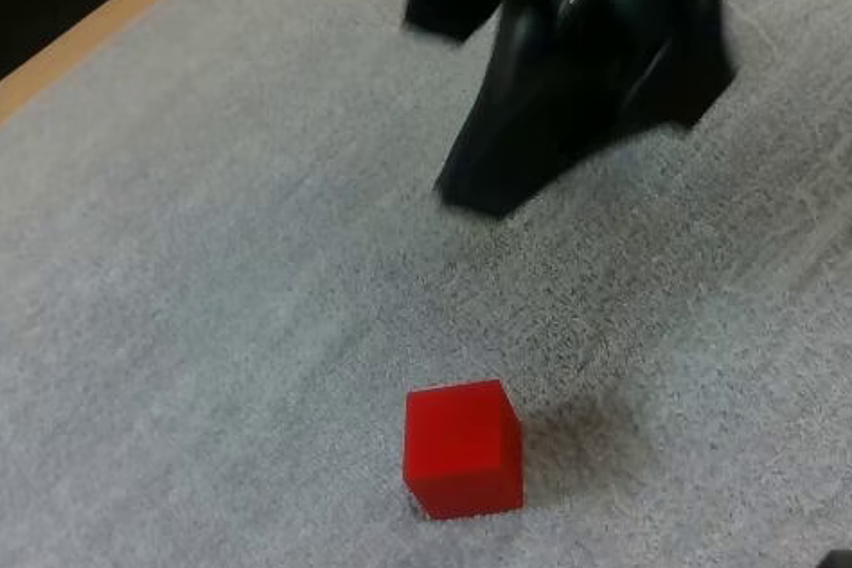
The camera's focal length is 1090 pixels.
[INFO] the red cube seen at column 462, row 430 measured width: 5 cm
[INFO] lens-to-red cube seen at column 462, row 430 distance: 41 cm
